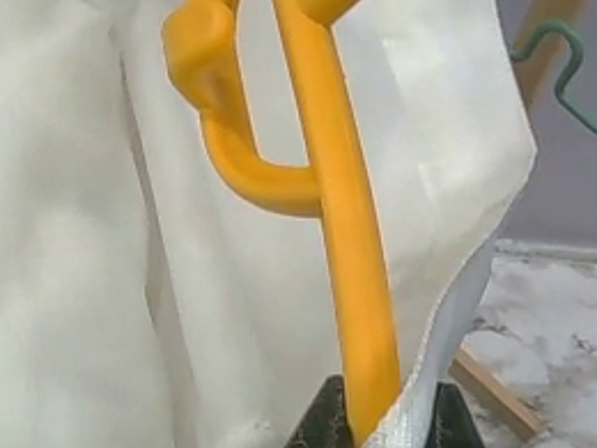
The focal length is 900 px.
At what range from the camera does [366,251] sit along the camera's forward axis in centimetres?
12.8

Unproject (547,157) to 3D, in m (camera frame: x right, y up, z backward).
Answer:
(0.209, 0.056, -0.740)

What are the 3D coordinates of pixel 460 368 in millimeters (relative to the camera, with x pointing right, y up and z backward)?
(132, -117, -716)

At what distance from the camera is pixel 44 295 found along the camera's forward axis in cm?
21.7

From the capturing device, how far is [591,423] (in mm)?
715

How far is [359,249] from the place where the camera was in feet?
0.42

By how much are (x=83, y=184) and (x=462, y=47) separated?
3.88 inches

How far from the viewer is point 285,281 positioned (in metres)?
0.21

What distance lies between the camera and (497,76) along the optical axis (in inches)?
8.16

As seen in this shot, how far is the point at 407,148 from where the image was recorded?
20.5 cm

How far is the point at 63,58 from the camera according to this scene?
0.24 m

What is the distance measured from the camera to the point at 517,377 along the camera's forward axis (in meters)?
0.74

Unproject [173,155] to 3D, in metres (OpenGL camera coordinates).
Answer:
(-0.030, 0.017, -0.232)

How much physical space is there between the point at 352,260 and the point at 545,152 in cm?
64.2
